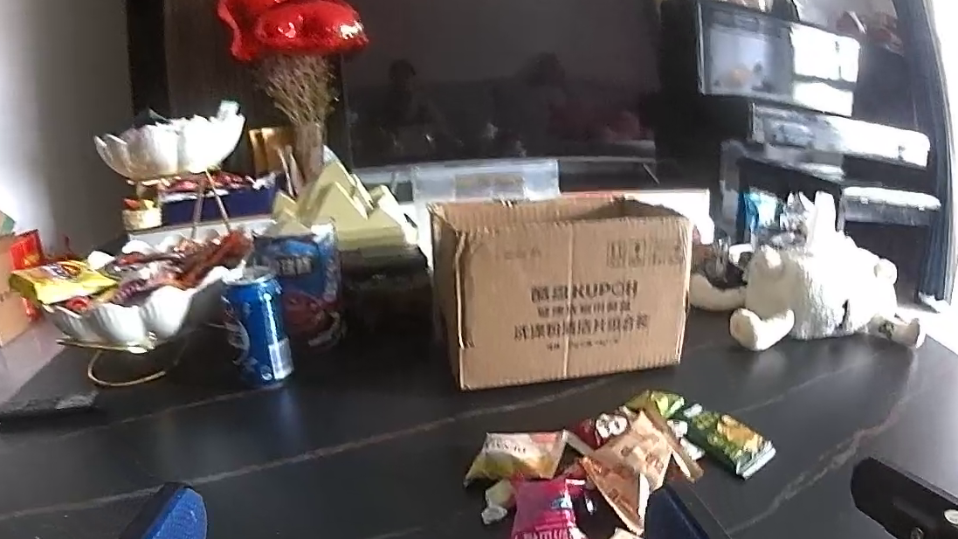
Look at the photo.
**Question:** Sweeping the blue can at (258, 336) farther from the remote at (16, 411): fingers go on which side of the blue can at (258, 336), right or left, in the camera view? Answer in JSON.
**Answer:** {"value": "left"}

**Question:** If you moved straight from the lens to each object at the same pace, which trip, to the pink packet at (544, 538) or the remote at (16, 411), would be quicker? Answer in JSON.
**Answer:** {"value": "the pink packet"}

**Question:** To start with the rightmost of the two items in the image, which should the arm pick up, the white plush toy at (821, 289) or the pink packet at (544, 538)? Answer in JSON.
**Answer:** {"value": "the white plush toy"}

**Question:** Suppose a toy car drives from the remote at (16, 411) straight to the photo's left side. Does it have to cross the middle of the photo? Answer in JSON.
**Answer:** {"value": "no"}

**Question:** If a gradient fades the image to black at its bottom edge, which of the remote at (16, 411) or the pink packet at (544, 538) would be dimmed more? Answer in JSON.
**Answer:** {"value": "the pink packet"}

